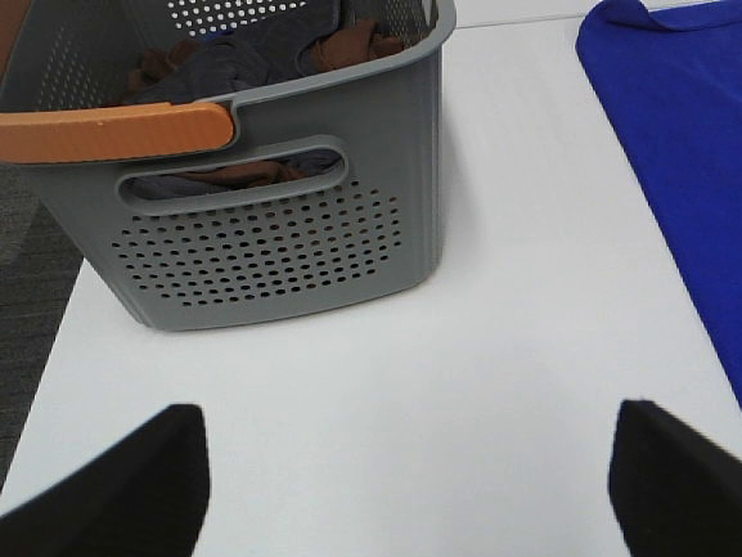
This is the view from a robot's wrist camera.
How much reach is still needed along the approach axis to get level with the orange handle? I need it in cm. Looks like 20.3 cm.
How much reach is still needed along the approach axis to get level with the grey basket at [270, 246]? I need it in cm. Looks like 26.7 cm.
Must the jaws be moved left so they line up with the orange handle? Yes.
